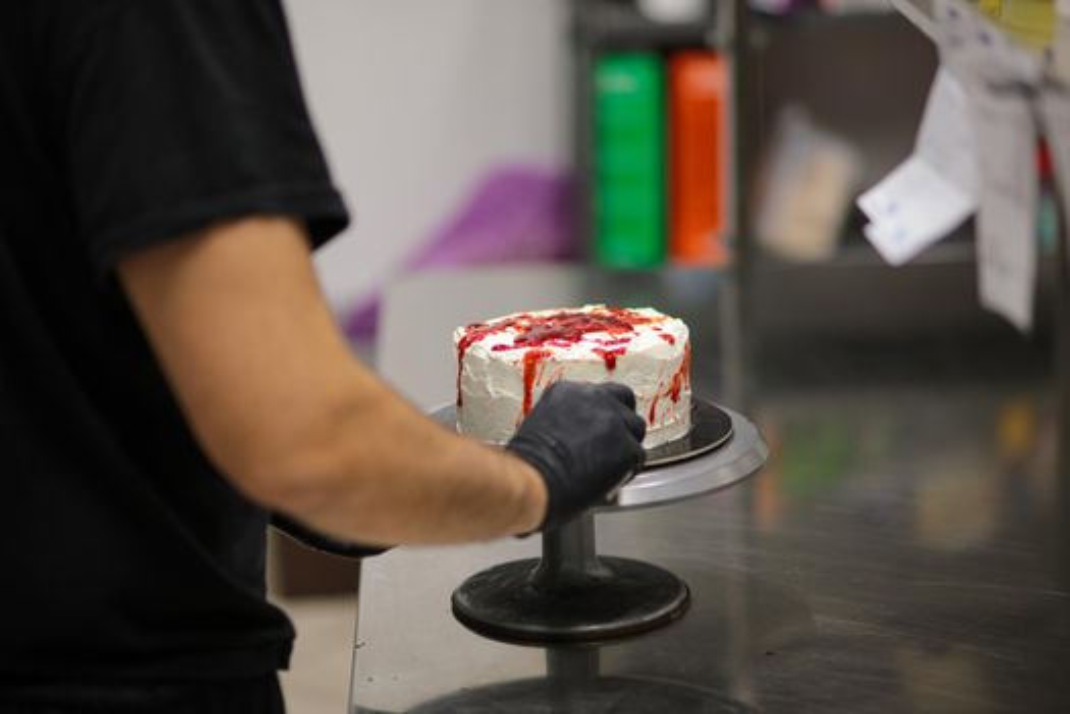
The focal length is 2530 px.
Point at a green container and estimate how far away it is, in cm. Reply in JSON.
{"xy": [630, 162], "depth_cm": 391.6}
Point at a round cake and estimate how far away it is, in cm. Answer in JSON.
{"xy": [577, 358], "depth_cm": 188.8}
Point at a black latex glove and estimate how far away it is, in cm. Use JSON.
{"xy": [581, 445], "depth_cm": 173.0}
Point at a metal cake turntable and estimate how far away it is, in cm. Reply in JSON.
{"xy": [608, 580], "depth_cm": 193.3}
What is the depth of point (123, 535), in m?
1.67
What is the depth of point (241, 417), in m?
1.53
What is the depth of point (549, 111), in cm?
417.4
